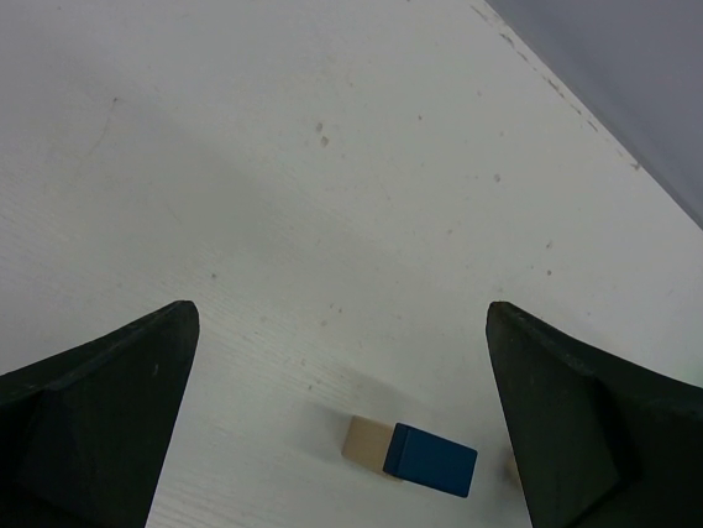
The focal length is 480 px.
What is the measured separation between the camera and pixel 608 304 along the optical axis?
52.3 centimetres

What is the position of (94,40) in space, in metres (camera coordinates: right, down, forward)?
(-0.160, -0.139, 0.298)

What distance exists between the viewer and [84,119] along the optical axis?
11.44 inches

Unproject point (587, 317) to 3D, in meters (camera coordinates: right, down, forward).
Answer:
(0.255, 0.057, 0.512)

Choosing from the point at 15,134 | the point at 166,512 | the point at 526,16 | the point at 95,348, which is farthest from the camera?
the point at 526,16

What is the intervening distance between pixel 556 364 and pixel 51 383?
9.5 centimetres

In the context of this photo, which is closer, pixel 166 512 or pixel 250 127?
pixel 166 512

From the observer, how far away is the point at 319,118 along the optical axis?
14.50 inches

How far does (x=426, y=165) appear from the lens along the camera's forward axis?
415 mm

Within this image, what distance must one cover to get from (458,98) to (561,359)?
1.288 feet

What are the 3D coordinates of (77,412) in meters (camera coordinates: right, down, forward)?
(-0.050, 0.027, 0.090)

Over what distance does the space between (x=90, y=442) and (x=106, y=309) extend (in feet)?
0.699

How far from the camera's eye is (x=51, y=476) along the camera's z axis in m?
0.082

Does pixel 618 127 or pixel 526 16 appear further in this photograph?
pixel 618 127

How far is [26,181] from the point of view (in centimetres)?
27.3

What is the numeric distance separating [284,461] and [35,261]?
20.1 cm

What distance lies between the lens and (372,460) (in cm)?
31.6

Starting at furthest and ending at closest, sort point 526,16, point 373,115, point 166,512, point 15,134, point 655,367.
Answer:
point 655,367, point 526,16, point 373,115, point 166,512, point 15,134

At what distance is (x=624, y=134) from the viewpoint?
1.874 feet

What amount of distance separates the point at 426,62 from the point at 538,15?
16.2 centimetres

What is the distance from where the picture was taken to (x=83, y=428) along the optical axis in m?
0.091

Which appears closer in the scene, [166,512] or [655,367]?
[166,512]

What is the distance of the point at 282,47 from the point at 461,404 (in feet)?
1.071
